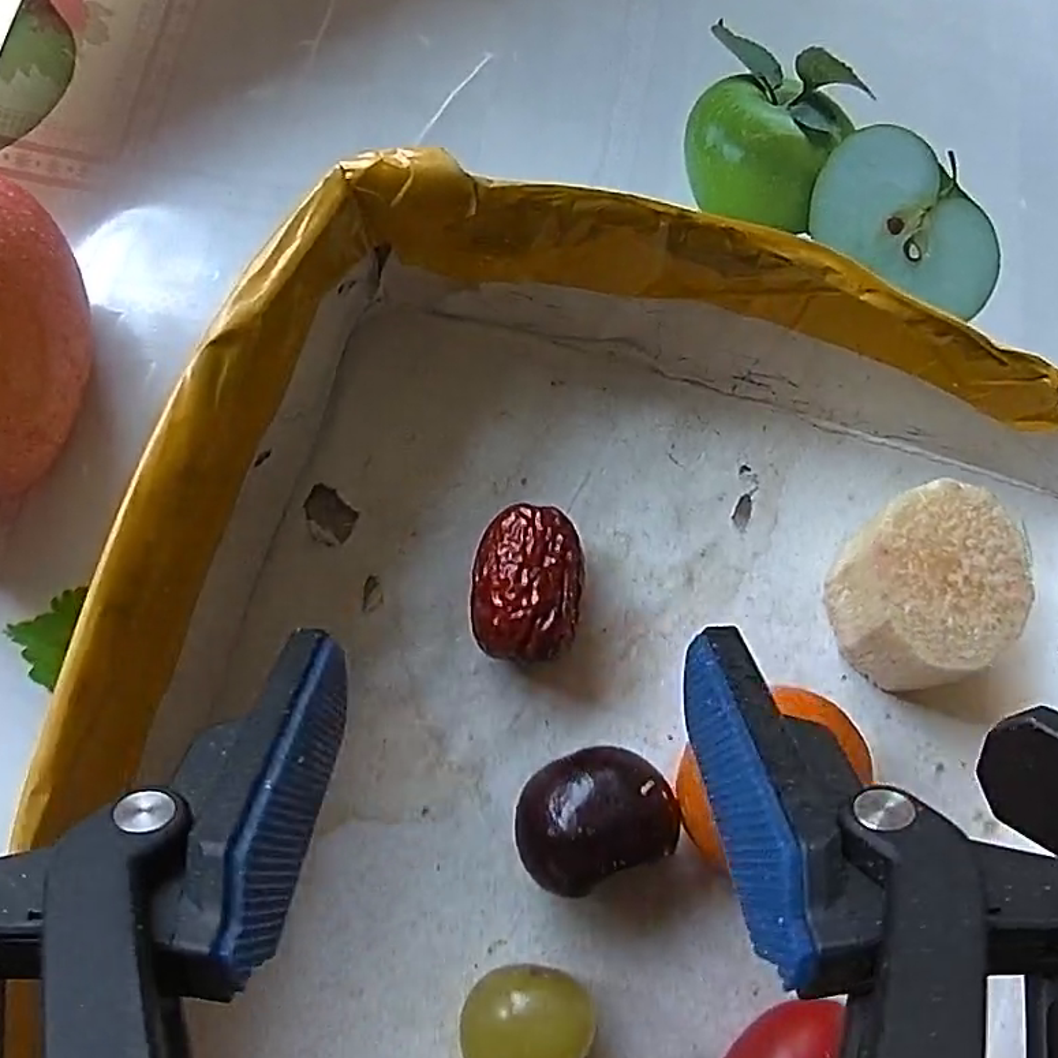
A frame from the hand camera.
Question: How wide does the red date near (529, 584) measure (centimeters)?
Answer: 2.1 centimeters.

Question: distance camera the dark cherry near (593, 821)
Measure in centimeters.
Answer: 12.8 centimeters.

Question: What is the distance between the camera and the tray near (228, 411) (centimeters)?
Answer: 13.0 centimeters.

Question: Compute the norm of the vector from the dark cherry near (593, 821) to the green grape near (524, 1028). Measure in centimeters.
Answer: 3.9 centimeters.

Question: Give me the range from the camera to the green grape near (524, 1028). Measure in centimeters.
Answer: 11.5 centimeters.

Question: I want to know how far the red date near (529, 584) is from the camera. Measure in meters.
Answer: 0.148 meters.

